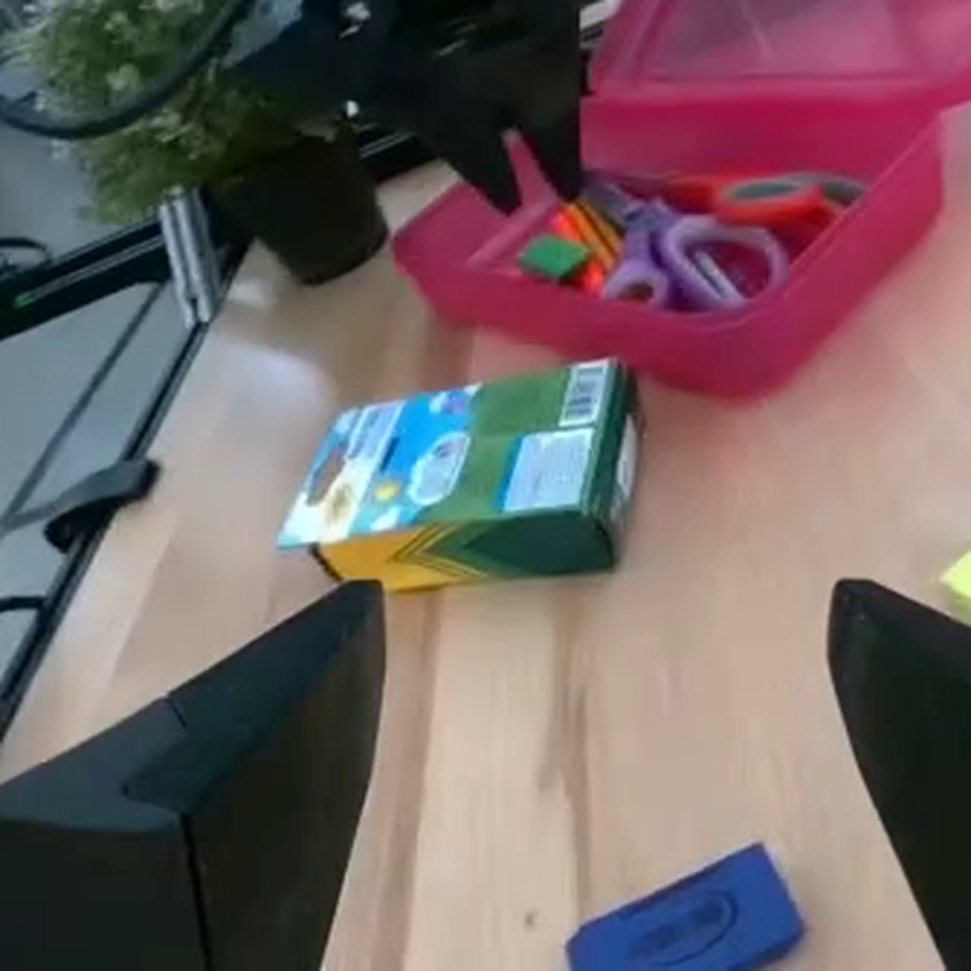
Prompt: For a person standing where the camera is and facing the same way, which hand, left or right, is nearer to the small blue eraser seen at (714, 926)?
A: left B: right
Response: B

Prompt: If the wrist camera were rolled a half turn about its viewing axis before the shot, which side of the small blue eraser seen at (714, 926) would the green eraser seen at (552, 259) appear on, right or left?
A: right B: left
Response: A

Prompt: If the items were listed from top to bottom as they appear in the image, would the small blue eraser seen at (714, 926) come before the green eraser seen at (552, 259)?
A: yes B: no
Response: B

